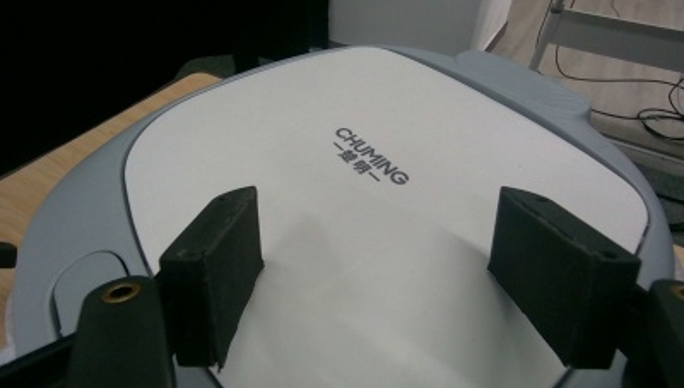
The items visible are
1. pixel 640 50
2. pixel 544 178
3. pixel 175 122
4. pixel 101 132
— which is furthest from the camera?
pixel 640 50

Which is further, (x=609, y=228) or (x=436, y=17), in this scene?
(x=436, y=17)

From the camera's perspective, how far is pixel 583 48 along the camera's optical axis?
4.929ft

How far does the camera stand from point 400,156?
134mm

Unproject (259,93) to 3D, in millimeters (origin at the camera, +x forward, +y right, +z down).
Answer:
(165, -37, -45)

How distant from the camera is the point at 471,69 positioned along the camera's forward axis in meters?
0.18

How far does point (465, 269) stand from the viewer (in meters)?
0.10

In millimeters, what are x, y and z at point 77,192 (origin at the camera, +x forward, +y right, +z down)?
(131, -93, -1)

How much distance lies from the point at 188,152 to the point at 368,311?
0.09 m

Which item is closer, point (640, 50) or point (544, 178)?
point (544, 178)

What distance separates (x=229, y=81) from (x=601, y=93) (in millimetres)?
2092

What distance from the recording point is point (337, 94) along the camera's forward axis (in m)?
0.16

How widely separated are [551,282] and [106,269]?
0.377ft

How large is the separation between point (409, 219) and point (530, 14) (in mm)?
2824

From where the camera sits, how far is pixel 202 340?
65 millimetres

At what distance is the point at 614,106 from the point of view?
5.505 feet

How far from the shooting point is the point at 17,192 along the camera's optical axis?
0.47 meters

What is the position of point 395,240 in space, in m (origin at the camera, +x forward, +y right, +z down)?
(0.109, 0.016, 0.014)

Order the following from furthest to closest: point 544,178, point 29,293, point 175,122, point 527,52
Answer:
point 527,52, point 175,122, point 544,178, point 29,293

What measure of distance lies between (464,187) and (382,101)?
0.06 meters

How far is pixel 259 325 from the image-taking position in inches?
3.49

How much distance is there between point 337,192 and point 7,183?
22.07 inches

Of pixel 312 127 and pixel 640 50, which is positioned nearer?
pixel 312 127
